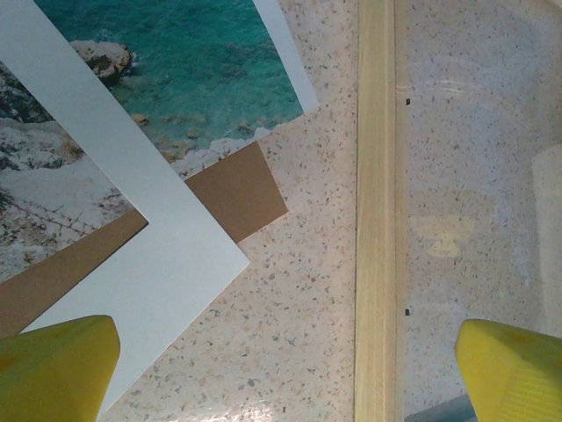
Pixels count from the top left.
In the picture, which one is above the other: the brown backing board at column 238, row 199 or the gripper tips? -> the brown backing board at column 238, row 199
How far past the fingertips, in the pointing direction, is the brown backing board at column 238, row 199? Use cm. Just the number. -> 9.9
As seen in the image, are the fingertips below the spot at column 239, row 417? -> no
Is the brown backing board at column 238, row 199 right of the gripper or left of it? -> left
